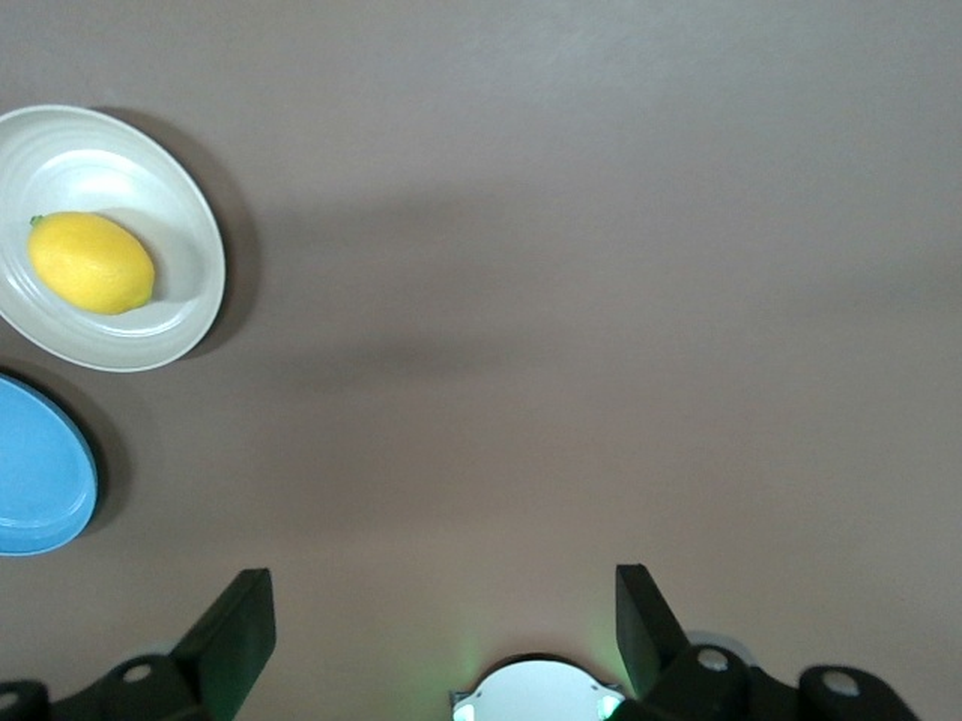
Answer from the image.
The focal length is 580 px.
gripper move toward the lemon (cm; use signs: + is left and up and forward): [26.1, 10.6, 24.8]
